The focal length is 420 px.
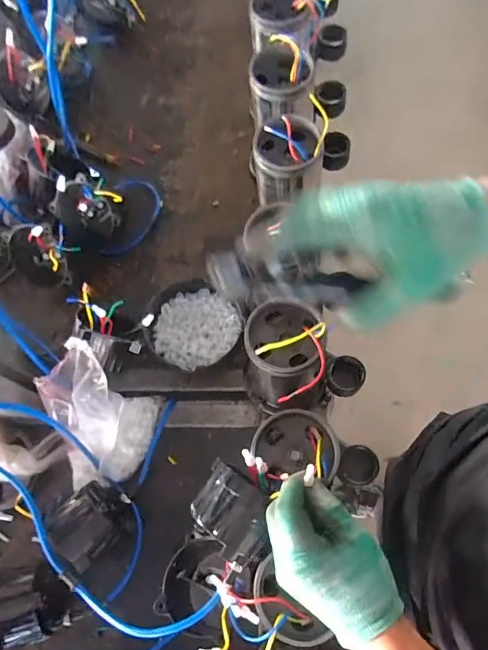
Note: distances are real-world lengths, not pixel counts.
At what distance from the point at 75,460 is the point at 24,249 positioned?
13.56 inches

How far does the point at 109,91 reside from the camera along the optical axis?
0.972 m

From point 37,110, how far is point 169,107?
0.243 metres

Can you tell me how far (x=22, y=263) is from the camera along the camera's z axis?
0.717 m

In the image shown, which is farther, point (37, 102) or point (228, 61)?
point (228, 61)

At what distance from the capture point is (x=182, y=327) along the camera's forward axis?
667 mm

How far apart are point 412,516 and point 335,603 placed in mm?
231

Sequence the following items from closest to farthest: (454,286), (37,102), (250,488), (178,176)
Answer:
(454,286) → (250,488) → (178,176) → (37,102)

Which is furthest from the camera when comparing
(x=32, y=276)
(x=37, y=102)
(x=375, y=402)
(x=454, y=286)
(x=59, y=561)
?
(x=375, y=402)

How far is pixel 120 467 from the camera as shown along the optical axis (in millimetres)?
569

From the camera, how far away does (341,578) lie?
285mm

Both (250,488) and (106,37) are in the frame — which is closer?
(250,488)

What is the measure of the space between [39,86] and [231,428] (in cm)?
71.8

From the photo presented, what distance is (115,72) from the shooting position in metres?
0.965

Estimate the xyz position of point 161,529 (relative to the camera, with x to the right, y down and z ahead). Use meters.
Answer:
(-0.110, 0.279, 0.537)

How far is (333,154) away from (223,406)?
46.1cm

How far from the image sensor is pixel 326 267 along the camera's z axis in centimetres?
31.3

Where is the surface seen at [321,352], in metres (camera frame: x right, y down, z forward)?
(0.085, 0.034, 0.447)

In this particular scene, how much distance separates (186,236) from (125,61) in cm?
44.3

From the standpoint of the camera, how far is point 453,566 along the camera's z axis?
33.7cm

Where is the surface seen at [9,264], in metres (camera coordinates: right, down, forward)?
(-0.365, -0.084, 0.721)

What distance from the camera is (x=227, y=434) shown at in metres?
0.600

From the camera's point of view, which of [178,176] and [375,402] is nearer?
[178,176]
